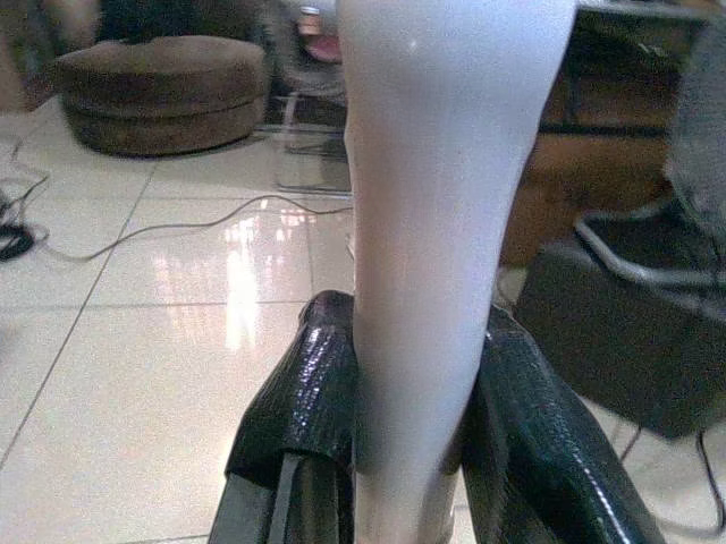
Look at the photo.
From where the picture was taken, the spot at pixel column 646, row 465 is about 81.0 centimetres away.
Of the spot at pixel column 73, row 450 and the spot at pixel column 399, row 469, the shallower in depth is the spot at pixel column 399, row 469.
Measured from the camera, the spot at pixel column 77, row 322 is 96.6 centimetres away.
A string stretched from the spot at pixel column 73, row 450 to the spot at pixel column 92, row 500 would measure 10.3 centimetres.
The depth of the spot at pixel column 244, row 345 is 95.7 centimetres.
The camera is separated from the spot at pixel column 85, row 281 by 106.6 centimetres.
